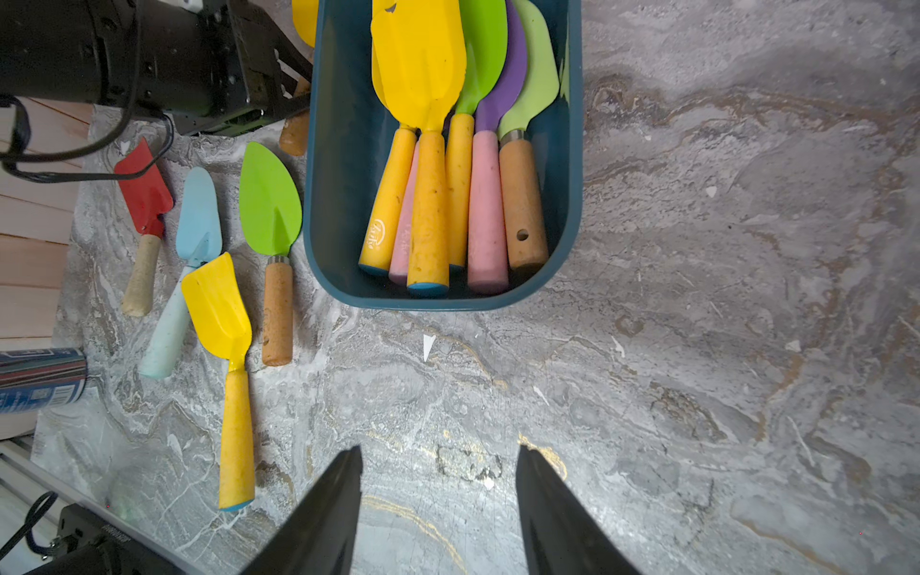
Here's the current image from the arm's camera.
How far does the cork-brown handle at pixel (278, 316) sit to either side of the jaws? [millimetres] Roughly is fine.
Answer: 133 to the left
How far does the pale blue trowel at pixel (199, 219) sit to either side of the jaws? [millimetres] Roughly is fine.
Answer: 252 to the left
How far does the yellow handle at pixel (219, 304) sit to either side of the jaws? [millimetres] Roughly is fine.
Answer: 208 to the left
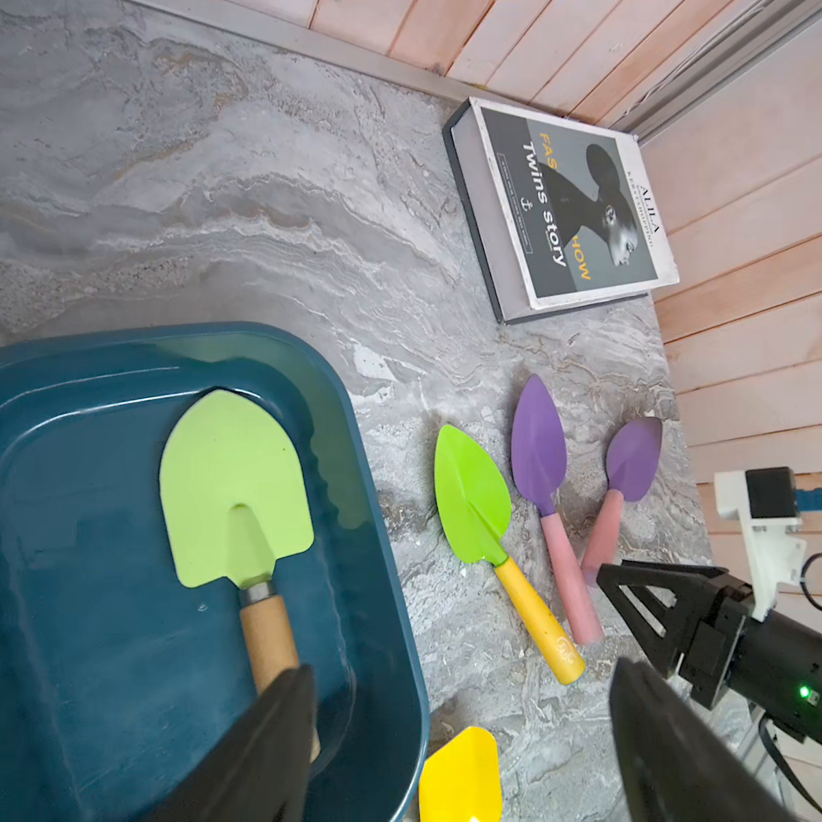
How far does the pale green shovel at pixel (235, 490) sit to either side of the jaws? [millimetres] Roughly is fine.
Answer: 128 to the left
